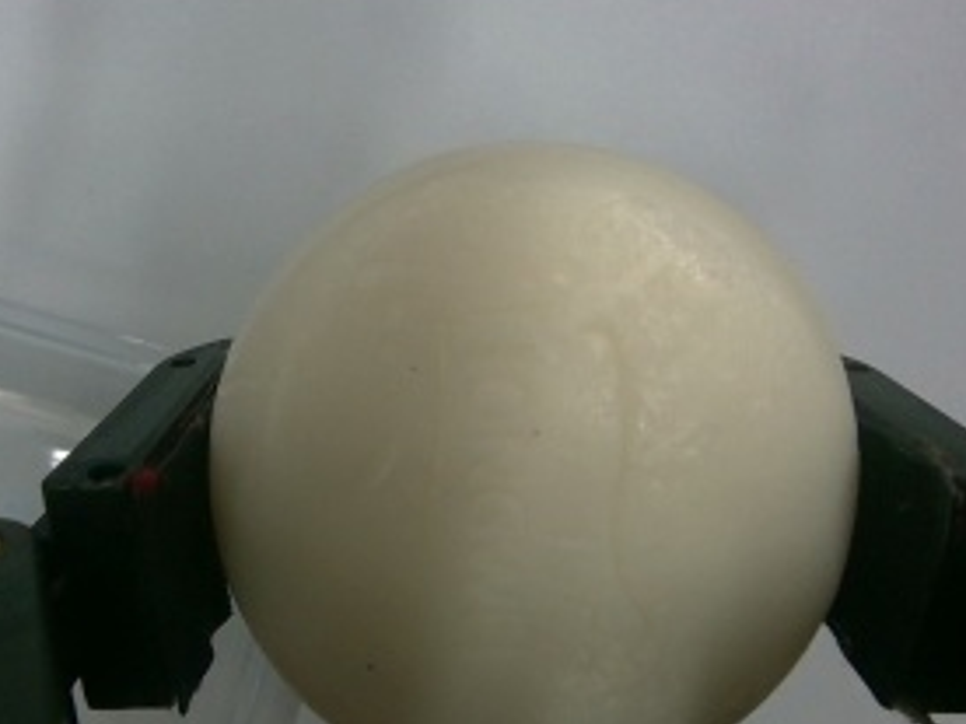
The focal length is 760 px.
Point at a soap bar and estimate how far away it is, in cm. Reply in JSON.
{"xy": [533, 428], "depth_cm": 6.8}
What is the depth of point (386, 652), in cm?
7.2
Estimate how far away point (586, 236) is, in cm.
6.9
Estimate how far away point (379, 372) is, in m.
0.070
